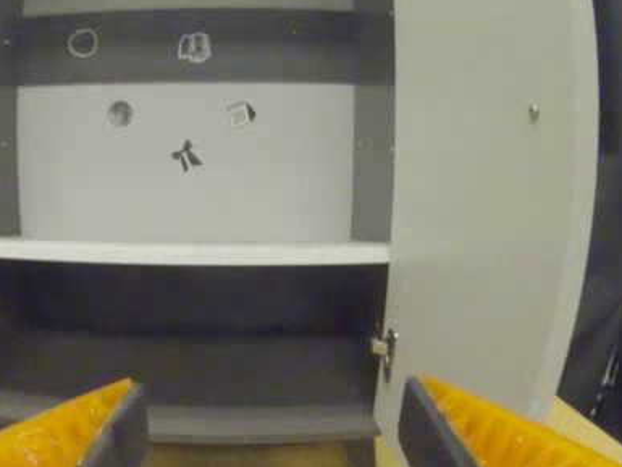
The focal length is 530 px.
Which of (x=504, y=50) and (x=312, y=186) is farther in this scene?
(x=312, y=186)

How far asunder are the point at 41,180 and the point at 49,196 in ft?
0.10

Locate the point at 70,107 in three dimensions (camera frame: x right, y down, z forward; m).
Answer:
(-0.332, -0.194, 0.636)

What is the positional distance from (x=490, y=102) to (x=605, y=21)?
0.97m

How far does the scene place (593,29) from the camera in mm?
194

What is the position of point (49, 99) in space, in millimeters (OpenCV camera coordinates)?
(-363, -208, 628)

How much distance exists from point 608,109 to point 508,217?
930mm

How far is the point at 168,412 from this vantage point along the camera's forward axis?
0.49m

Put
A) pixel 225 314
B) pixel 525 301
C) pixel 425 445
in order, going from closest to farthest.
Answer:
pixel 425 445 < pixel 525 301 < pixel 225 314

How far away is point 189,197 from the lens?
2.284 ft

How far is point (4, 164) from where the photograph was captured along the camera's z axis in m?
0.58

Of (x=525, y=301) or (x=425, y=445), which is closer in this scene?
(x=425, y=445)

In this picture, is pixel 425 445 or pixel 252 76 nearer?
pixel 425 445

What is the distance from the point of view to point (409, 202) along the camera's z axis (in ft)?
1.39

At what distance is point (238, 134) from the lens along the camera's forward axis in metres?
0.69

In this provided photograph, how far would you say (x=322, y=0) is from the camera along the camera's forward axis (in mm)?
661

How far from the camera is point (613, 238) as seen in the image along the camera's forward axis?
1.02m

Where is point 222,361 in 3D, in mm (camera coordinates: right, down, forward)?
(-106, 182, 616)

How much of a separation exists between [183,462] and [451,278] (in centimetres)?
42.9

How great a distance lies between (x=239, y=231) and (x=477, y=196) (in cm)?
46.0

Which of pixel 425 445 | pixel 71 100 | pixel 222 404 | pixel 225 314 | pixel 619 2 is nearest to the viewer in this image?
pixel 425 445

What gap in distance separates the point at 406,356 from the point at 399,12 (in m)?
0.34

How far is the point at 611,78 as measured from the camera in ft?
3.13
